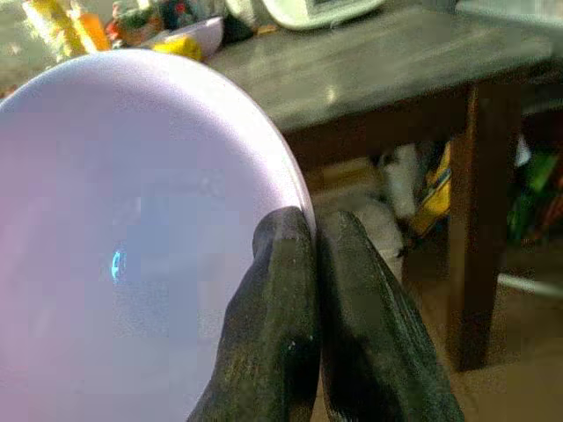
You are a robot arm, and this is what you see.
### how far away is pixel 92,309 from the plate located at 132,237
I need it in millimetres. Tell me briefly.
Roughly 33 millimeters.

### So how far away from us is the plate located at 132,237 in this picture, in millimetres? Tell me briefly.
Depth: 147 millimeters.

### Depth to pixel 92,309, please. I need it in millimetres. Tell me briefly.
Around 144 millimeters.

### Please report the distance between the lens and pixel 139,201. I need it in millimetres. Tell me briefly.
Roughly 145 millimeters.

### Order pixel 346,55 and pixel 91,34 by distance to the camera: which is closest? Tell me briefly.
pixel 346,55

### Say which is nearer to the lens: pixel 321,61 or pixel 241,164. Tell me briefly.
Pixel 241,164, I think.

